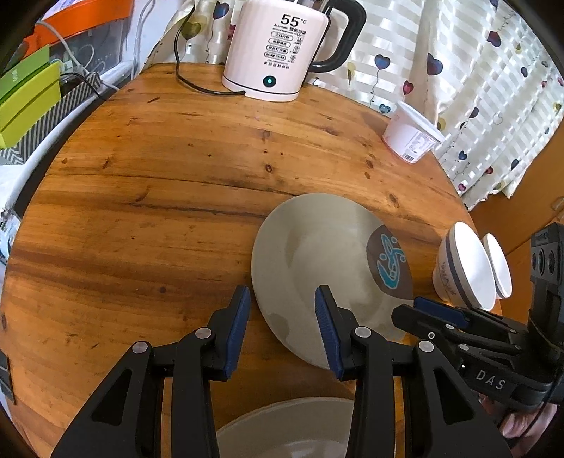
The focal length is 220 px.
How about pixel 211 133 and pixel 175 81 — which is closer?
pixel 211 133

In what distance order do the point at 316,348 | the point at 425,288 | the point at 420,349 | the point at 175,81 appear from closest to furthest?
the point at 420,349
the point at 316,348
the point at 425,288
the point at 175,81

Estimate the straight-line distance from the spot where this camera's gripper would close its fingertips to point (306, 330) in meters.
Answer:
0.03

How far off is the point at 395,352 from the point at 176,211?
174mm

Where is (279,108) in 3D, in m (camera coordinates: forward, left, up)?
(0.300, 0.001, 0.202)

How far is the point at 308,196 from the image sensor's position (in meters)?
0.19

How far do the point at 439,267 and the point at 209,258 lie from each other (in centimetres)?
22.8

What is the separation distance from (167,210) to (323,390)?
0.18 meters

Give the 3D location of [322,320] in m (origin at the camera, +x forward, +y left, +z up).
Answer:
(0.098, -0.020, -0.041)

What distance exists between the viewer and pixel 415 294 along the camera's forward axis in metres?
0.20

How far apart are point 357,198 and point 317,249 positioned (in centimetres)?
10.3

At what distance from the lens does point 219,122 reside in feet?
0.78

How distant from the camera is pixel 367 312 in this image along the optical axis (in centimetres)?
15.9

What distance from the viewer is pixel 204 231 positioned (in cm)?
16.1

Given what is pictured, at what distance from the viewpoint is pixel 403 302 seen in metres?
0.16

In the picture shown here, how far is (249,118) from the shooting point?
25.8 cm

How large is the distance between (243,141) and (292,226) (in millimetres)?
129

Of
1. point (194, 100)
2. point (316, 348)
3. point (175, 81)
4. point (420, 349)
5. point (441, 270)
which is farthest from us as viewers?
point (175, 81)

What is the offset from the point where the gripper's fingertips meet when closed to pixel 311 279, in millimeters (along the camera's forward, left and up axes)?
(29, -24, 2)

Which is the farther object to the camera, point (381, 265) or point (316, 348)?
point (381, 265)

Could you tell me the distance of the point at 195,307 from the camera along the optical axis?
13.2cm

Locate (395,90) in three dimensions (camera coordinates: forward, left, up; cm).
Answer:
(45.5, -33.4, 42.1)

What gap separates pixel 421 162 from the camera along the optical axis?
0.39 meters

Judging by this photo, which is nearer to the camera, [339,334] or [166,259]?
[339,334]

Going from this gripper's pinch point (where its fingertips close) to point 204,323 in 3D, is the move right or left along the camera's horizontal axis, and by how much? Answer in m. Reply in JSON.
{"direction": "left", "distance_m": 0.050}

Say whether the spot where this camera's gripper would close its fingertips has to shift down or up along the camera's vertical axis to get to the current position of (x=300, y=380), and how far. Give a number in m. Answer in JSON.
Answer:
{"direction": "down", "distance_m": 0.066}

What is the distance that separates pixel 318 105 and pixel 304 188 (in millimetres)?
247
